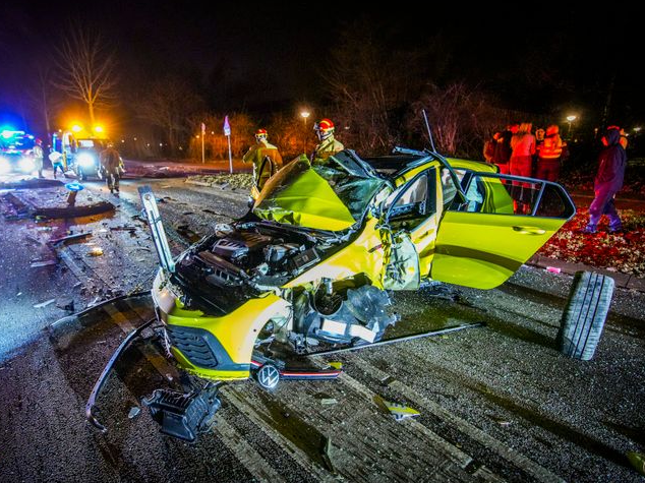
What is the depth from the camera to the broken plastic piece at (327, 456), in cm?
237.3
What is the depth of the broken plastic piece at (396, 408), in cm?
269.0
